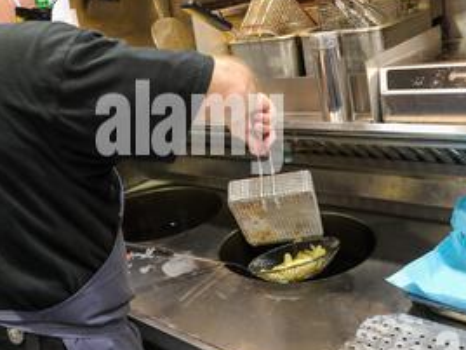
### What's the wire frying basket at (275, 208)'s width?
0.6ft

### Estimate how far from the lens the wire frying basket at (275, 208) is.
4.6ft

